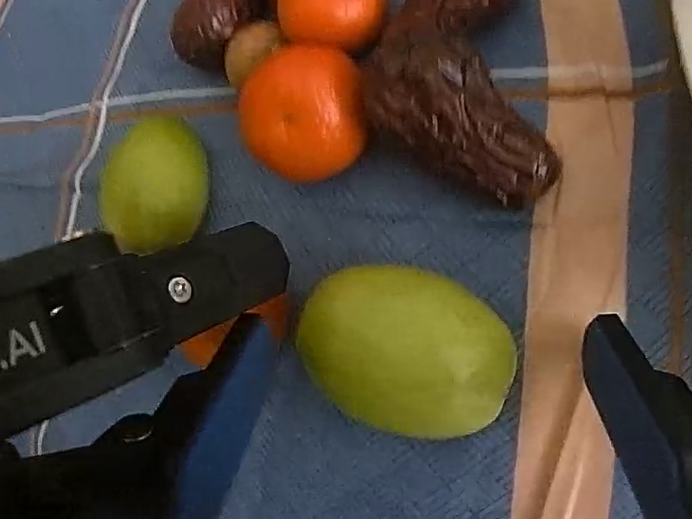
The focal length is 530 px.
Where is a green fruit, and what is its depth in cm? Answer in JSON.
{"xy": [405, 348], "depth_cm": 10.7}
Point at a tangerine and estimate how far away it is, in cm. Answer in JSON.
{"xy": [299, 103], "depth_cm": 13.5}
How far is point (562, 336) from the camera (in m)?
0.124
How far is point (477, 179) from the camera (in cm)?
12.6
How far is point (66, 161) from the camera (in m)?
0.203
